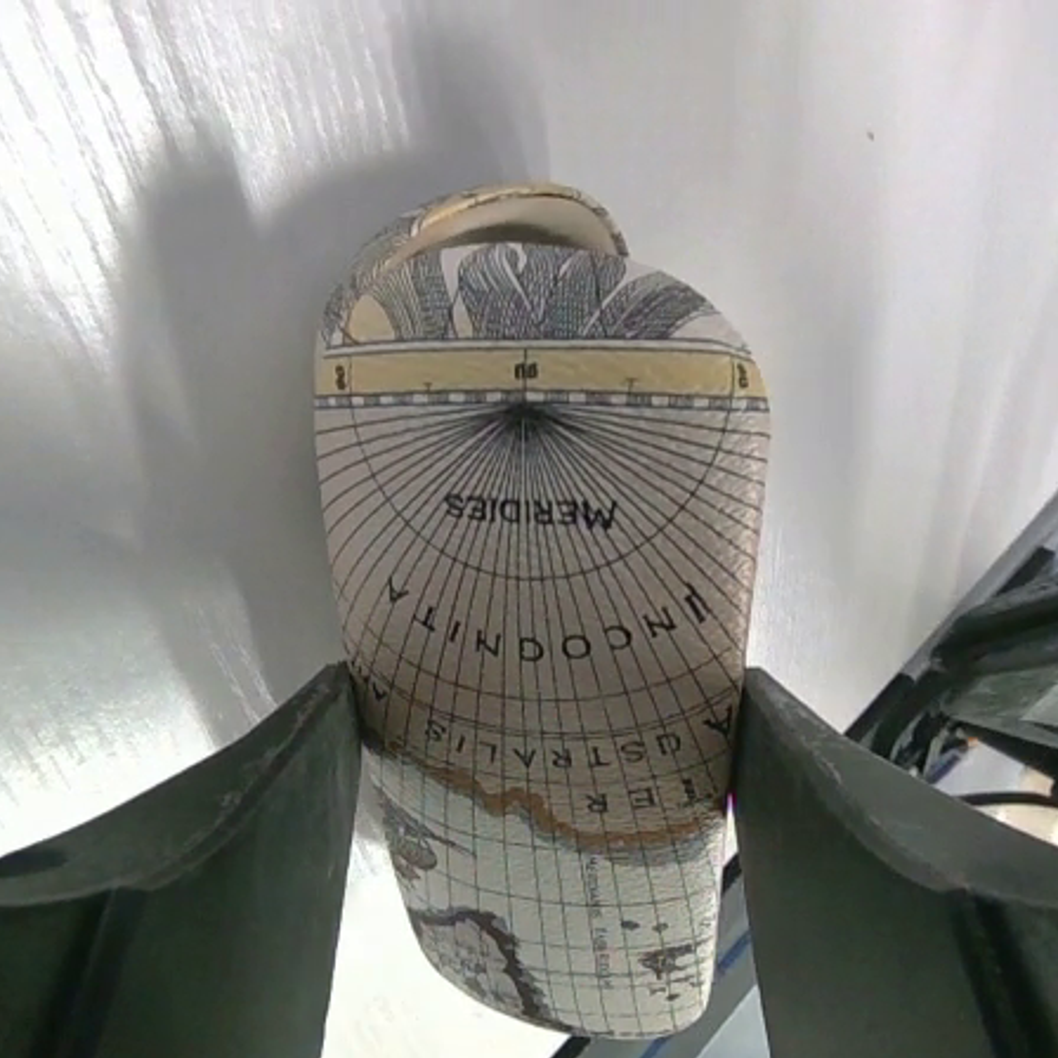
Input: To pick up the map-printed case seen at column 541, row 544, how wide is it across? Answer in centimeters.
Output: 5.7 cm wide.
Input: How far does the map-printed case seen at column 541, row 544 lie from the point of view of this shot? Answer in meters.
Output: 0.119 m or so.
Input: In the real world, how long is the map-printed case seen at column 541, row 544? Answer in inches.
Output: Roughly 5.2 in at its longest.
